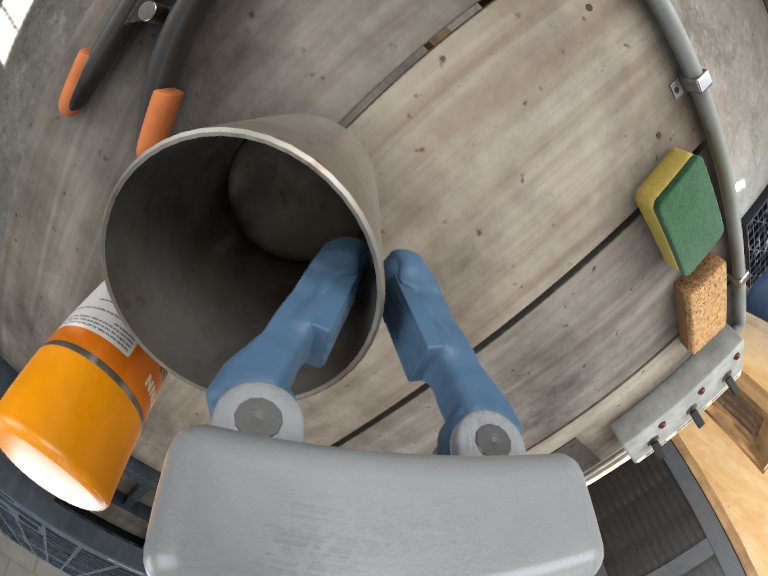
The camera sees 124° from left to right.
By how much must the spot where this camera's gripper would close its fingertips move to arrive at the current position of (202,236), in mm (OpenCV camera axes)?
(-81, -17, 27)

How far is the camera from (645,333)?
0.305 m

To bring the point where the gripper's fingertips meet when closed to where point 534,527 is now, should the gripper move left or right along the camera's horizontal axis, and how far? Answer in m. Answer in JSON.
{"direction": "right", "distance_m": 0.028}

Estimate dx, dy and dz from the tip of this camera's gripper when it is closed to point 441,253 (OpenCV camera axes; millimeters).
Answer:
(44, -17, 119)

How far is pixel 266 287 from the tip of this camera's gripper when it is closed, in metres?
0.072

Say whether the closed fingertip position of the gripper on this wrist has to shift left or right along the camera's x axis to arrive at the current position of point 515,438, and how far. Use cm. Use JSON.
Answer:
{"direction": "right", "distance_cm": 3.5}

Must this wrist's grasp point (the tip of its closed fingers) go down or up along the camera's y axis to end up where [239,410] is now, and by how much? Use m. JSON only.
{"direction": "down", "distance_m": 0.030}

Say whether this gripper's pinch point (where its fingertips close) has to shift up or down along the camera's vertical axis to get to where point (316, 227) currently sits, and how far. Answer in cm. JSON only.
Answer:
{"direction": "up", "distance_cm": 2.7}

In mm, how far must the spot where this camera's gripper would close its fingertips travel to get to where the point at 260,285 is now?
74

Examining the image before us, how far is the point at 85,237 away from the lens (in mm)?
209

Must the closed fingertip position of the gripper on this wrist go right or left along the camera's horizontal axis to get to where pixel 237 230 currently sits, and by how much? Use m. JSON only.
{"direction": "left", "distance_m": 0.078}

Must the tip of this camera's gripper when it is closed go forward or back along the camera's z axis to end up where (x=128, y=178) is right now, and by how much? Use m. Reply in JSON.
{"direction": "back", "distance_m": 0.052}

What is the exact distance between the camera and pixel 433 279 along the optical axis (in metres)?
0.112

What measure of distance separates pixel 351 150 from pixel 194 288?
85 mm

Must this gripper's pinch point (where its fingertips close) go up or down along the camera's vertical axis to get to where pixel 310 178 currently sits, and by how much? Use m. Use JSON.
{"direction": "up", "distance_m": 0.051}

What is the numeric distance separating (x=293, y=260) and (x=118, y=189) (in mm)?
131

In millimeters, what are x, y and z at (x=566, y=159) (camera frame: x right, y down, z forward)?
(126, -89, 211)

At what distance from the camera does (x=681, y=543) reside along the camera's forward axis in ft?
2.935

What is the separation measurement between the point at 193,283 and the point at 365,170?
85mm

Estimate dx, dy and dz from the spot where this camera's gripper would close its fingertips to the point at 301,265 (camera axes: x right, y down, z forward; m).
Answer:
(-0.042, -0.006, 0.074)
